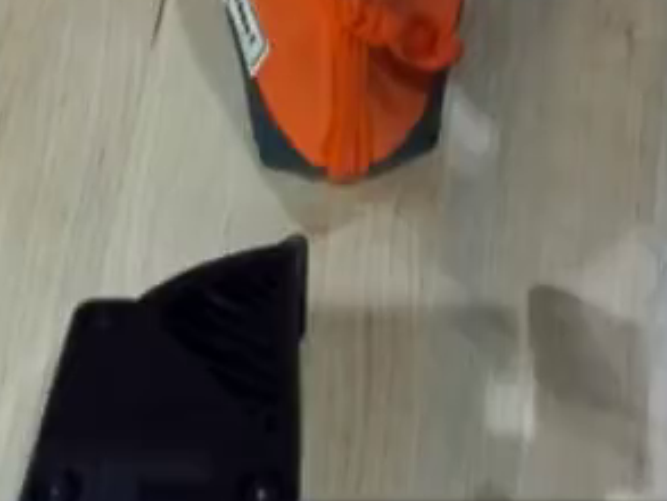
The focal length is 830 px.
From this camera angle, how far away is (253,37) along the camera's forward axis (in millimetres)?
325

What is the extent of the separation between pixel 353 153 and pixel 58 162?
0.14 m

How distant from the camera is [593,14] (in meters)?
0.38

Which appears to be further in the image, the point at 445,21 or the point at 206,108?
the point at 206,108

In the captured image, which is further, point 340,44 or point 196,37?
point 196,37

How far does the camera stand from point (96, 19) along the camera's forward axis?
1.223 ft

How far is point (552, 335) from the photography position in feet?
1.14

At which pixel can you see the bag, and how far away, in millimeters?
(338, 7), 276 millimeters

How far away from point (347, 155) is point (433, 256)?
65mm

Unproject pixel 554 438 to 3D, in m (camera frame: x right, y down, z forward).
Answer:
(0.089, 0.076, 0.341)

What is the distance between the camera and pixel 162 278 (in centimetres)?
35.1

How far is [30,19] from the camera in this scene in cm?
37.3

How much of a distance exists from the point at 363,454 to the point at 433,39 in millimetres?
165

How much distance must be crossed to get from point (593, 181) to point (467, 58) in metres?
0.08

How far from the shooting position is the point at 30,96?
0.37 metres

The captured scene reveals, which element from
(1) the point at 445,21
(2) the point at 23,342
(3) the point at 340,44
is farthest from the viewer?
(2) the point at 23,342

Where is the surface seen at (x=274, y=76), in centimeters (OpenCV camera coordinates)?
(-2.3, -6.8, 32.1)

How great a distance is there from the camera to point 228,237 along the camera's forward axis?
1.162 ft
